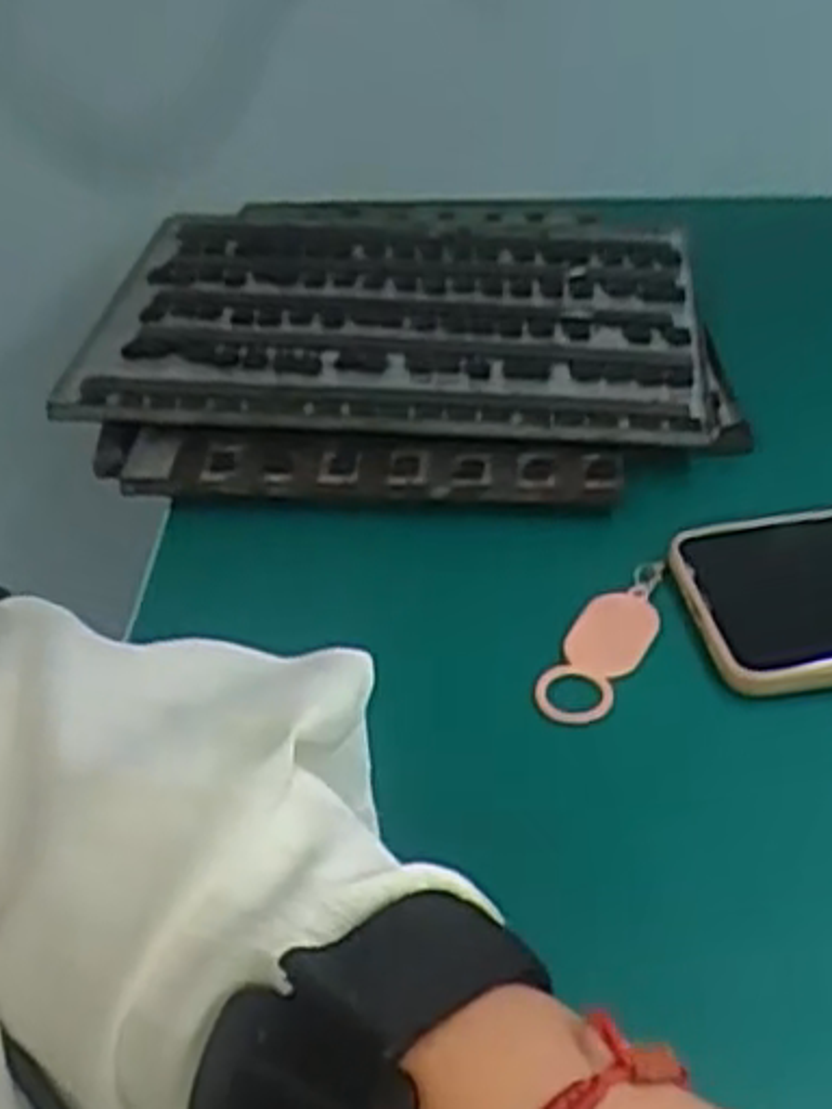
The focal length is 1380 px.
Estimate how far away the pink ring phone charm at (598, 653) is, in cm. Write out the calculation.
Endpoints: (660, 560), (556, 724)
True size ≈ 6.1 cm
Size in the image = √((660 - 556)² + (724 - 560)²) = 194 px
Depth = focal length · true size / size in the image = 1380 · 6.1 / 194 = 43.4 cm
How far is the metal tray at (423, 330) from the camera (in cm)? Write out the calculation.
Endpoints: (62, 376), (713, 405)
True size ≈ 27.3 cm
Size in the image = √((713 - 62)² + (405 - 376)²) = 652 px
Depth = focal length · true size / size in the image = 1380 · 27.3 / 652 = 57.8 cm
